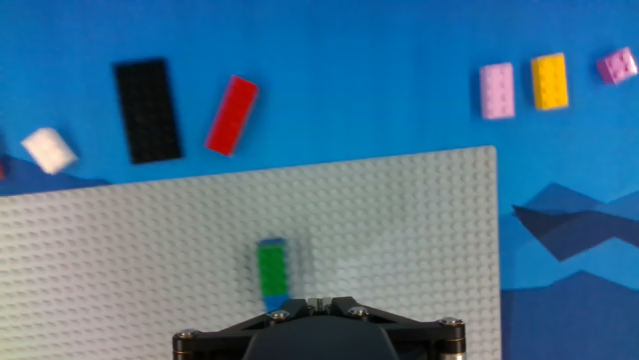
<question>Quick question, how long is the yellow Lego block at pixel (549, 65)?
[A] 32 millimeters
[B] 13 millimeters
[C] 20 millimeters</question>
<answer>A</answer>
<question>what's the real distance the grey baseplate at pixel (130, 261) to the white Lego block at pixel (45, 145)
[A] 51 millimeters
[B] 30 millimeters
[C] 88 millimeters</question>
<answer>C</answer>
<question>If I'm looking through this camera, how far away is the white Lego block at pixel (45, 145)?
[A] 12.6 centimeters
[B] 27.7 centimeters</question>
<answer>B</answer>
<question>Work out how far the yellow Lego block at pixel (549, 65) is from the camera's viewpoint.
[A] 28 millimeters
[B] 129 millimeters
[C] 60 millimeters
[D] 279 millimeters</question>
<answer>D</answer>
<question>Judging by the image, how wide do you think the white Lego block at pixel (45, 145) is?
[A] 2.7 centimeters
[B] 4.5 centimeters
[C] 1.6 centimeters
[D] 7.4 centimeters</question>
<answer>A</answer>
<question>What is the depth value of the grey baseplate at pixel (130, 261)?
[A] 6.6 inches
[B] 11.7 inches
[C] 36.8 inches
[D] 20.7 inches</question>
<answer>B</answer>
